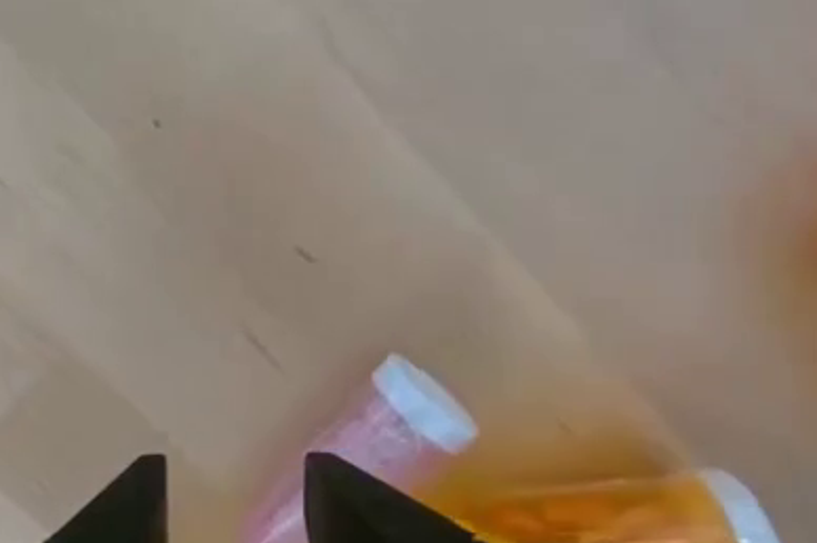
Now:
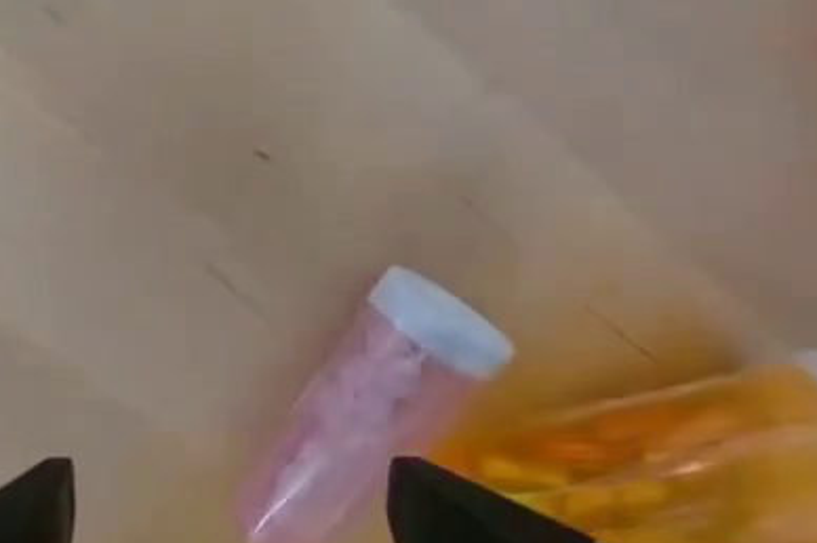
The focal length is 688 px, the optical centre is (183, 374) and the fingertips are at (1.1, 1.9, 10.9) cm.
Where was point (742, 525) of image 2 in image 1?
out of view
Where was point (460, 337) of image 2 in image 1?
[438, 417]
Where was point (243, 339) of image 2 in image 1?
[266, 395]
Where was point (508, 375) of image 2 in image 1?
[473, 453]
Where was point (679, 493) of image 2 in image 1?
out of view
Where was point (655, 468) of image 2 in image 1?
out of view
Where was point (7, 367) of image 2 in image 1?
[70, 386]
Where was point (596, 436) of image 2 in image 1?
[542, 515]
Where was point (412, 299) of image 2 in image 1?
[405, 382]
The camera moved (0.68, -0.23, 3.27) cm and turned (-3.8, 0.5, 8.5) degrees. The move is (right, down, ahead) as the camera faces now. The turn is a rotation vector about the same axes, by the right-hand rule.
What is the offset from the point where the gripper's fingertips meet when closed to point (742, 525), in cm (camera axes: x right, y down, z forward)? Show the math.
Same point in image 1: out of view, so can't triangulate
Depth ≈ 12.3 cm
Right of the camera ≈ 10.2 cm
Down from the camera ≈ 2.7 cm
Offset = (right, down, depth) - fingertips = (10.2, 2.7, 12.3) - (1.1, 1.9, 10.9) = (9.1, 0.8, 1.4) cm
Would closing now pinch that exact spot? no
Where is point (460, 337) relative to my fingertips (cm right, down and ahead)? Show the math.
Same point in image 1: (438, 417)
Lens distortion: small
With the camera's turn undone = (438, 417) rotated by (3.8, -0.5, -8.5) degrees = (431, 334)
Shift in x = 431 - 460 = -29 px
Pixels from centre = 431 - 183 = 248 px
Depth = (focal length · move right - pixels from centre · move ahead) / shift = (688 · 0.68 - 248 · 3.27) / (-29) = (467.84 - 810.96) / (-29) = -343.12 / (-29) = 11.8 cm
Right of the camera = (x - centre x) · depth / focal length = (460 - 183) · 11.8 / 688 = 4.8 cm
Down from the camera = (y - centre y) · depth / focal length = (337 - 374) · 11.8 / 688 = -0.6 cm
Offset = (right, down, depth) - fingertips = (4.8, -0.6, 11.8) - (1.1, 1.9, 10.9) = (3.7, -2.5, 0.9) cm
Would closing now pinch that exact spot? no
